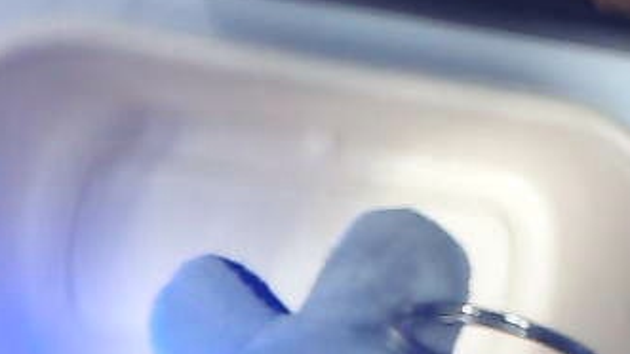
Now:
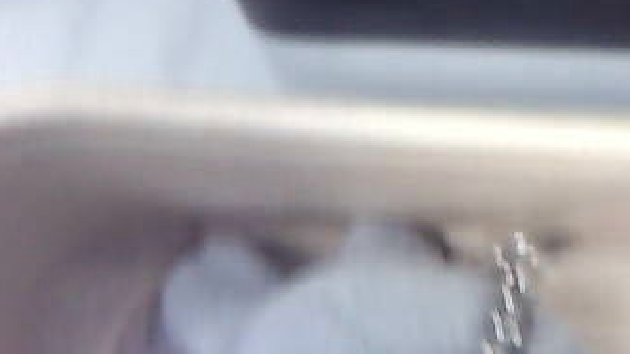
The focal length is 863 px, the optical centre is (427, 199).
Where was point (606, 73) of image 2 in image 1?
[427, 36]
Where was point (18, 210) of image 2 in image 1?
[44, 80]
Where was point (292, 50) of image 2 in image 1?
out of view
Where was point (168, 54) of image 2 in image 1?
out of view
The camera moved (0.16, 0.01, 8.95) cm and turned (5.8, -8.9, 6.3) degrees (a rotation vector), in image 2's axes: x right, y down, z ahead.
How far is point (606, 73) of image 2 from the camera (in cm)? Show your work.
Same point in image 1: (427, 36)
Lens distortion: small
With the camera's turn undone = (427, 36) rotated by (-5.8, 8.9, -6.3) degrees = (548, 117)
Disparity in x = 548 − 606 = -58 px
Pixels from centre = 548 − 427 = 121 px
Depth = (focal length × move right − pixels from centre × move ahead) / disparity = (863 × 0.16 − 121 × 8.95) / (-58) = (138.08 − 1082.95) / (-58) = -944.87 / (-58) = 16.3 cm
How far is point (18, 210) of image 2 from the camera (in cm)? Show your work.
Same point in image 1: (44, 80)
Lens distortion: small
With the camera's turn undone = (44, 80) rotated by (-5.8, 8.9, -6.3) degrees = (192, 205)
Disparity in x = 192 − 18 = 174 px
Pixels from centre = 192 − 427 = -235 px
Depth = (focal length × move right − pixels from centre × move ahead) / disparity = (863 × 0.16 − (-235) × 8.95) / 174 = (138.08 − (-2103.25)) / 174 = 2241.33 / 174 = 12.9 cm
